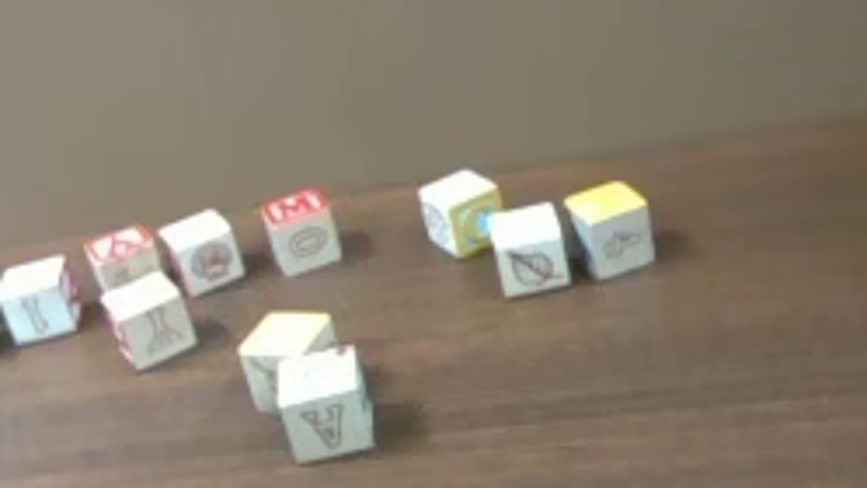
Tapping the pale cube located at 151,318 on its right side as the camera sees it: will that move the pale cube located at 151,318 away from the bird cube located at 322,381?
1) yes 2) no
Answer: 1)
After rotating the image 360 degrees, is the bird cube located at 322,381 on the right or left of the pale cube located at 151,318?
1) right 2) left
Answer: 1)
